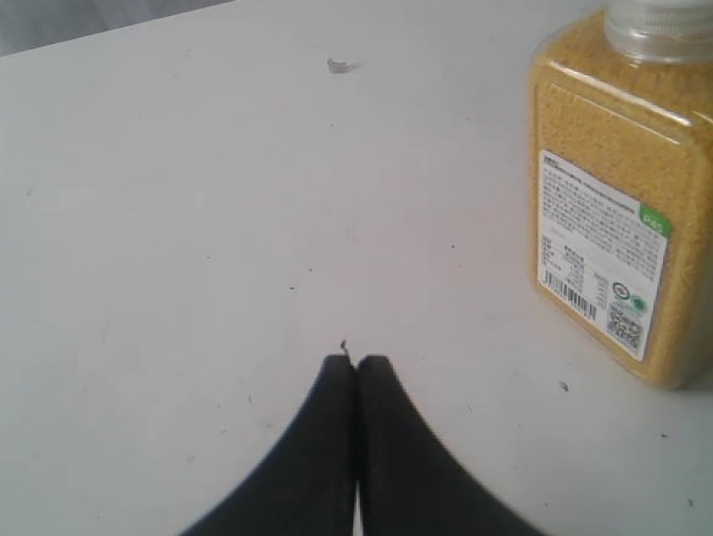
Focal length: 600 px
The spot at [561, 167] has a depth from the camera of 23.8 centimeters.
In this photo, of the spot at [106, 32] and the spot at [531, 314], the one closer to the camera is the spot at [531, 314].
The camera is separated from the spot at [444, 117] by 44.2 centimeters.
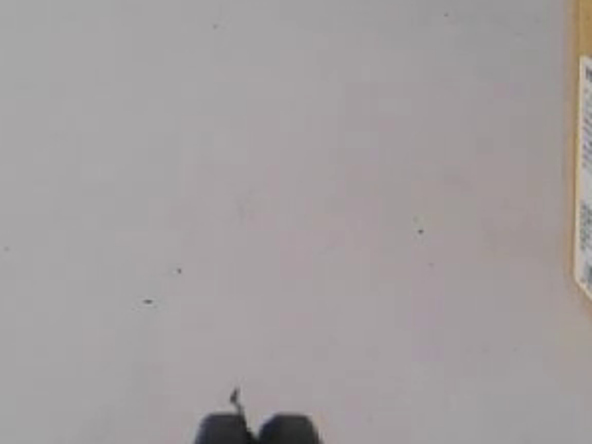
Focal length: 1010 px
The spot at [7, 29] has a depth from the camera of 49.8 centimeters.
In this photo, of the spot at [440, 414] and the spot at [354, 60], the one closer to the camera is the spot at [440, 414].
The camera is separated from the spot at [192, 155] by 39.6 centimeters.
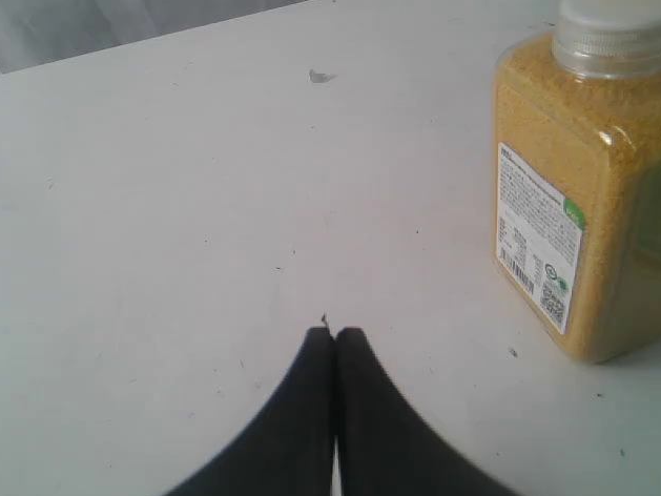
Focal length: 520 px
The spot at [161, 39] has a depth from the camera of 68.6 centimeters.
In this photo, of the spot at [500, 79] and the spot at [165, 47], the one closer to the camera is the spot at [500, 79].
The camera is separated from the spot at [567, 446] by 22.6 centimeters.
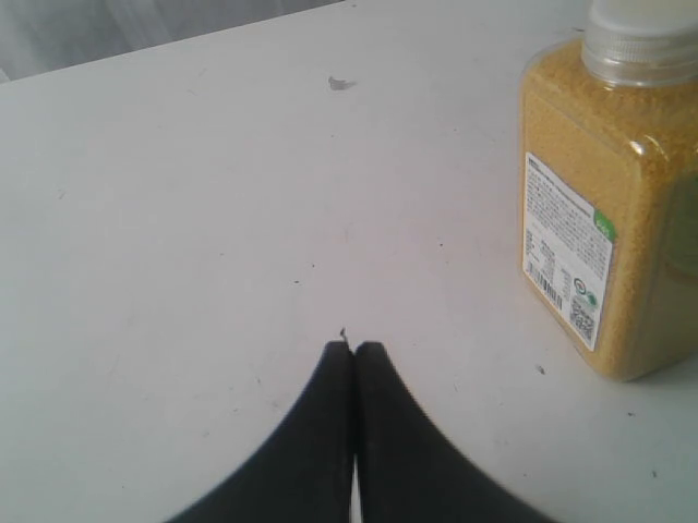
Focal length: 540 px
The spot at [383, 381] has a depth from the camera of 9.8 centimeters.
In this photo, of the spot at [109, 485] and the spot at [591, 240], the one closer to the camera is the spot at [591, 240].
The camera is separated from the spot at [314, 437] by 7.8 centimeters.
